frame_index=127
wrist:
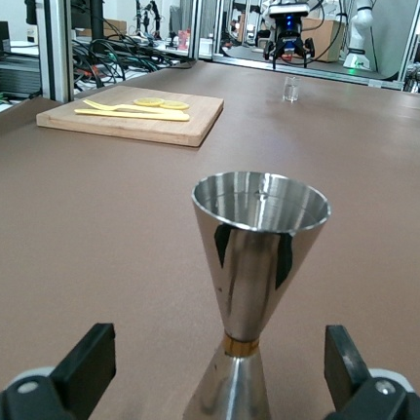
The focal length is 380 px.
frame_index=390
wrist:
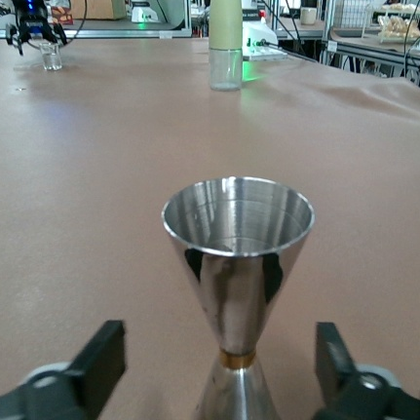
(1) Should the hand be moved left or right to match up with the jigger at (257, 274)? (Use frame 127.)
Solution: Right for the jigger at (257, 274).
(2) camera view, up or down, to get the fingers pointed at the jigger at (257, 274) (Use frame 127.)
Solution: It has to go up to point at the jigger at (257, 274).
